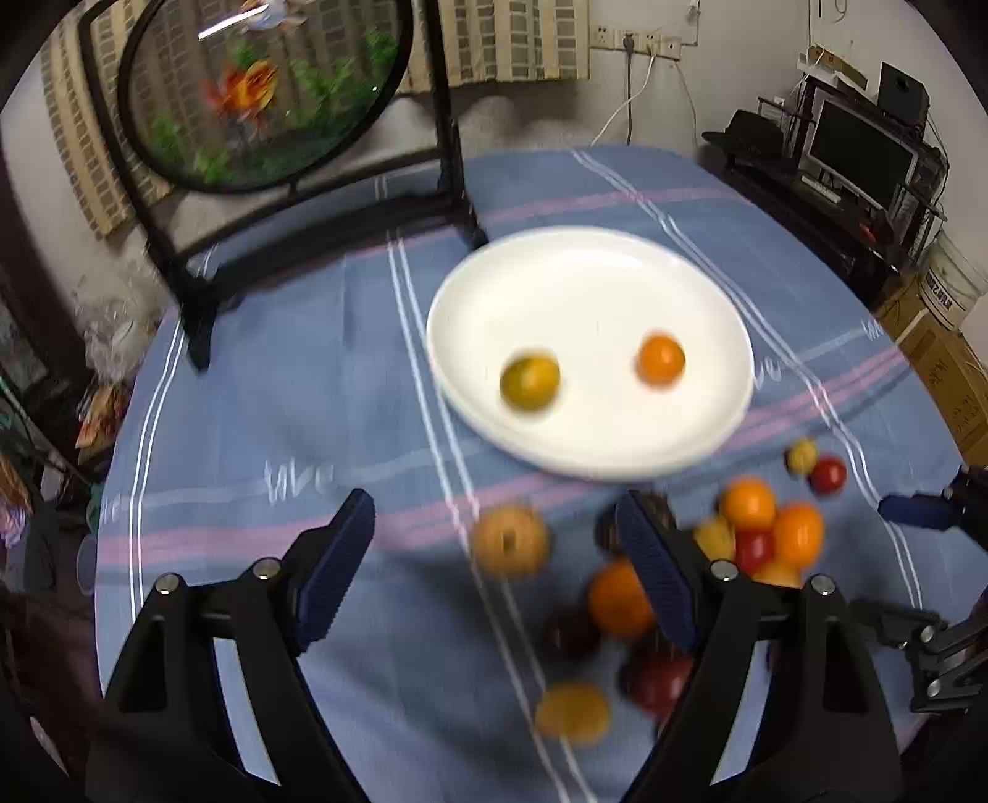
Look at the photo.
[request] If one arm comes in from the left edge of the photo and another from the right, which arm is farther from the small orange located at 661,358, right or left?
[reply] Left
[request] To help someone find the tan round fruit located at 512,539, should I tell them to look right of the small orange located at 661,358 in the image?
[reply] No
[request] Would the white plate located at 617,278 fit inside a box that only just holds the small orange located at 661,358?
[reply] No
[request] With only a small cloth at hand, which would be harder to cover completely, the white plate located at 617,278 or the tan round fruit located at 512,539?
[reply] The white plate
